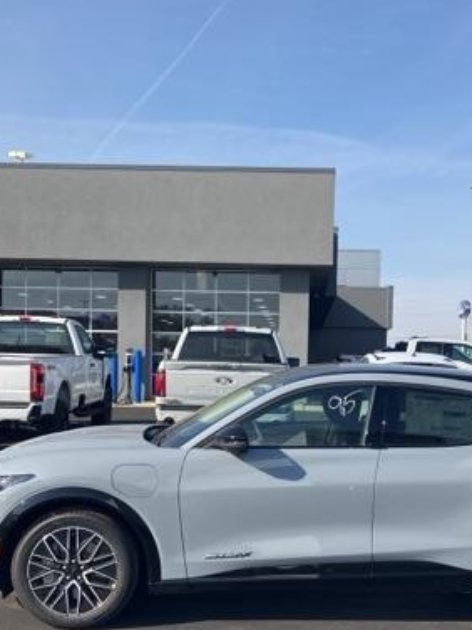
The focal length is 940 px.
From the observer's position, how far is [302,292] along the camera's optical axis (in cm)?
2605

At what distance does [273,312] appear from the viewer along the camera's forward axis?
87.3 ft

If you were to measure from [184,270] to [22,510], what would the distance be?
2132 centimetres

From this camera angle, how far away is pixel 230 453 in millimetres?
5624

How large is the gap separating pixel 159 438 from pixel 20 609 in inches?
56.5

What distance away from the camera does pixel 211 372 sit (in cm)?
1252

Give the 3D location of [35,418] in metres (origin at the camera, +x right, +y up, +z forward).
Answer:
(-2.74, -1.42, 12.99)

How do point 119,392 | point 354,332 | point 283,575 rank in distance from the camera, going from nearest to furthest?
point 283,575 → point 119,392 → point 354,332

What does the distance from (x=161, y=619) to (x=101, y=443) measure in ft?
3.89

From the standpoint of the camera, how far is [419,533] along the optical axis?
18.4 feet

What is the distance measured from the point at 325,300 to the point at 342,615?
119 feet

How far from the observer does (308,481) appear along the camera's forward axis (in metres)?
5.58

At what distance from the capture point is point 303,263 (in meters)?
25.1

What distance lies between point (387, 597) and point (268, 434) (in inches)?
65.9

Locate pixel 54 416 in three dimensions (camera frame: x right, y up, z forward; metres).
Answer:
(-2.61, -1.47, 13.65)

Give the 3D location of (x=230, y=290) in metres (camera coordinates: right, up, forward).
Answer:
(-0.16, 0.68, 26.92)

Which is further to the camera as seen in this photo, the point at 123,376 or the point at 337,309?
the point at 337,309

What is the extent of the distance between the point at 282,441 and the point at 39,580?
168cm

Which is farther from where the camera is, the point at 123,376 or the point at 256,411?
the point at 123,376

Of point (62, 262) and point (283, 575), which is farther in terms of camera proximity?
point (62, 262)

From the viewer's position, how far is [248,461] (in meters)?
5.62

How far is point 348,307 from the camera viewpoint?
163 ft

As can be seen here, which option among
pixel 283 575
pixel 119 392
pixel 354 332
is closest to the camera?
pixel 283 575
